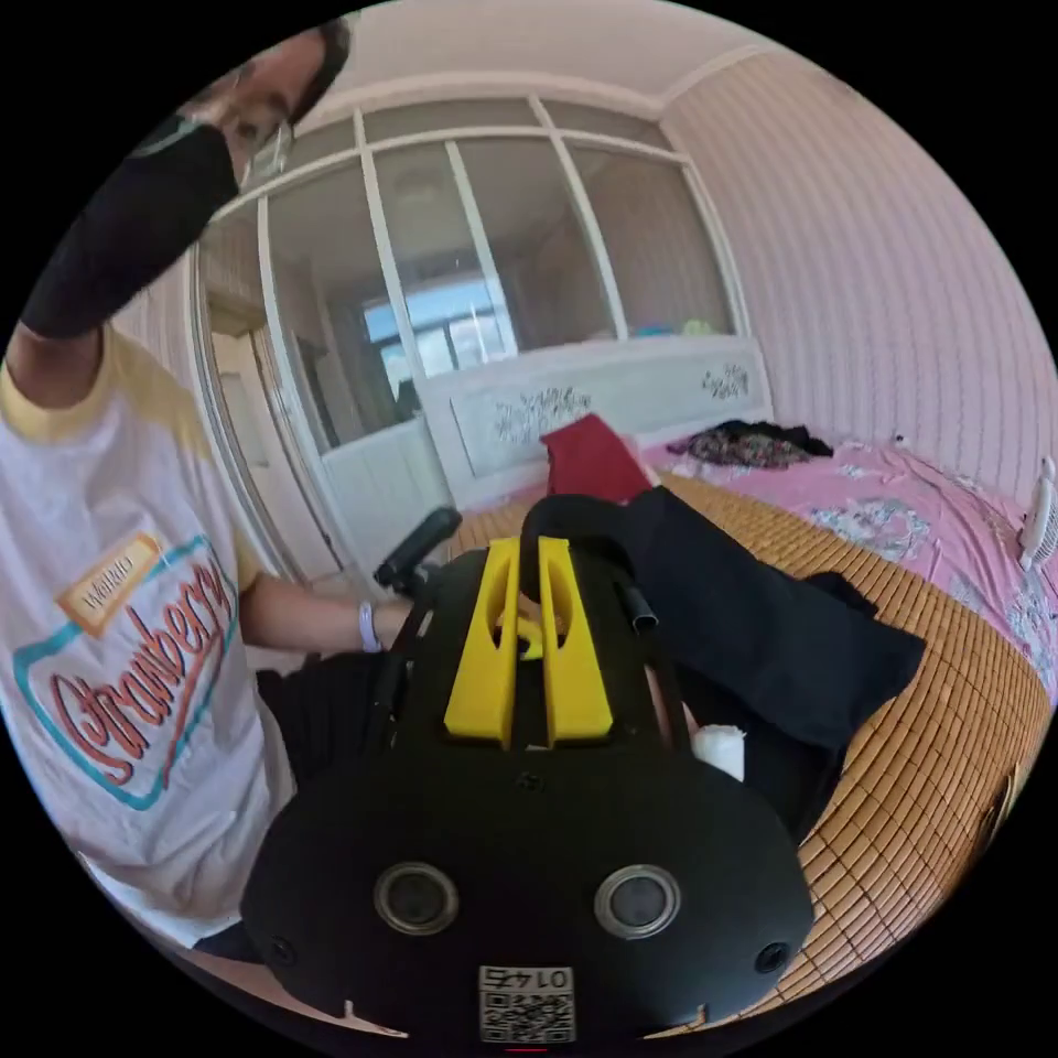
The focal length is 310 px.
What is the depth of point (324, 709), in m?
0.292
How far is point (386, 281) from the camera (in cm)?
83.3
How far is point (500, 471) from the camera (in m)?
1.085
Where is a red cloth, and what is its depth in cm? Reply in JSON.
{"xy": [585, 457], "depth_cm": 73.3}
